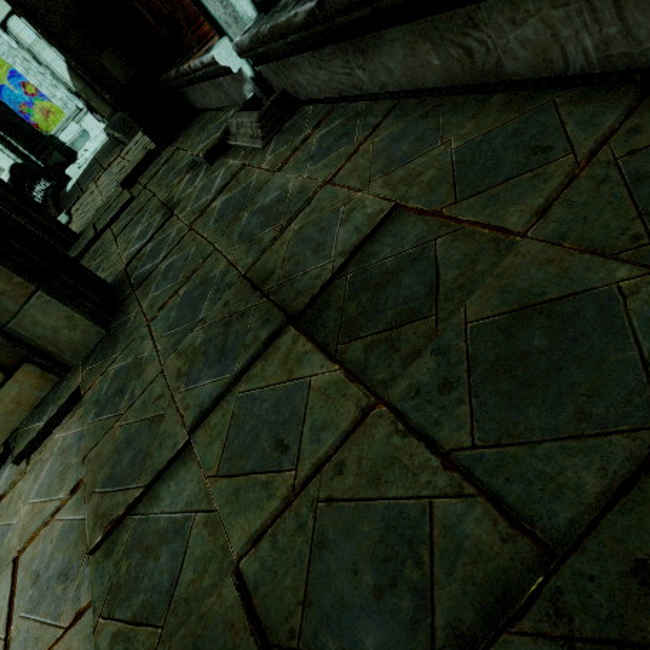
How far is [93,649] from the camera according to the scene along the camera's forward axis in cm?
202

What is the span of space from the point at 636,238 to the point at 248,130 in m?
3.82

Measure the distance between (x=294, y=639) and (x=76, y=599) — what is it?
5.04 feet

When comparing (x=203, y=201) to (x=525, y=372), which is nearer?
(x=525, y=372)

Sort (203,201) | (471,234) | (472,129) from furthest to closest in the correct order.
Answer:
(203,201), (472,129), (471,234)

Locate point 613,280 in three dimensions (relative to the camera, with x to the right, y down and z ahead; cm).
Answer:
(85, -13, 140)

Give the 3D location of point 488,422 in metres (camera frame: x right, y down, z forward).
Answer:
(0.48, 0.29, 1.38)

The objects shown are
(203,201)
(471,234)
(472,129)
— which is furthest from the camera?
(203,201)

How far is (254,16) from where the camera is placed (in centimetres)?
380

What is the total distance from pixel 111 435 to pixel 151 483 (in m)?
0.72

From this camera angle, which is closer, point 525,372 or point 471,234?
point 525,372

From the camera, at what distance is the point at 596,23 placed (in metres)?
1.71

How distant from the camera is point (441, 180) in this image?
2.21 meters

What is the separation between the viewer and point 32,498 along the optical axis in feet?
10.5

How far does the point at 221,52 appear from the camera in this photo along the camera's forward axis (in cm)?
434

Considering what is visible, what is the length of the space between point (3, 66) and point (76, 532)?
34473 millimetres

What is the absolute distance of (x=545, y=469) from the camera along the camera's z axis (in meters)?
1.22

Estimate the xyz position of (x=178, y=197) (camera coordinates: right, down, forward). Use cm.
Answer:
(-170, -148, 515)

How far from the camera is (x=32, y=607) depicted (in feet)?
8.12

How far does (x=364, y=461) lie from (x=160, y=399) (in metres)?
1.59

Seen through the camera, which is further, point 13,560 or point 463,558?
point 13,560

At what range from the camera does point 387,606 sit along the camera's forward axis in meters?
1.29

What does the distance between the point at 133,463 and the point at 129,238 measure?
12.2 feet
